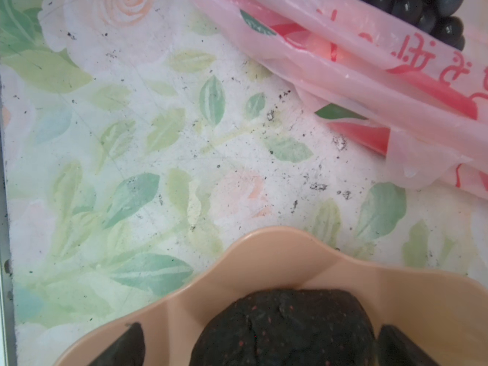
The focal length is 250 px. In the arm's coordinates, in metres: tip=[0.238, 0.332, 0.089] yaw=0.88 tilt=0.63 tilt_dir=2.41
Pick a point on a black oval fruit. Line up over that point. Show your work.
Black oval fruit: pixel (282, 347)
Where the gripper would land: (258, 333)
Error right in the picture ≈ 0.010 m
Error up in the picture ≈ -0.005 m
Picture right, in the arm's axes = (cos(yaw), sin(yaw)) = (cos(0.88), sin(0.88)) = (0.637, 0.771)
Picture up, in the arm's axes = (-sin(yaw), cos(yaw)) = (-0.771, 0.637)
Move = error right × picture right + error up × picture up = 0.010 × (0.637, 0.771) + (-0.005) × (-0.771, 0.637) = (0.010, 0.005) m
Target = tip + move = (0.238, 0.332) + (0.010, 0.005) = (0.248, 0.337) m
Length of the move = √(0.010² + 0.005²) = 0.011 m
Lined up already (within 0.02 m)? 0.011 < 0.02, so yes
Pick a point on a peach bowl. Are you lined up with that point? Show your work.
Peach bowl: pixel (297, 255)
Where the gripper would land: (258, 333)
Error right in the picture ≈ 0.019 m
Error up in the picture ≈ 0.029 m
Picture right, in the arm's axes = (cos(yaw), sin(yaw)) = (cos(0.88), sin(0.88)) = (0.637, 0.771)
Picture up, in the arm's axes = (-sin(yaw), cos(yaw)) = (-0.771, 0.637)
Move = error right × picture right + error up × picture up = 0.019 × (0.637, 0.771) + 0.029 × (-0.771, 0.637) = (-0.010, 0.033) m
Target = tip + move = (0.238, 0.332) + (-0.010, 0.033) = (0.228, 0.365) m
Length of the move = √((-0.010)² + 0.033²) = 0.034 m
Lined up (within 0.02 m)? 0.034 ≥ 0.02, so no
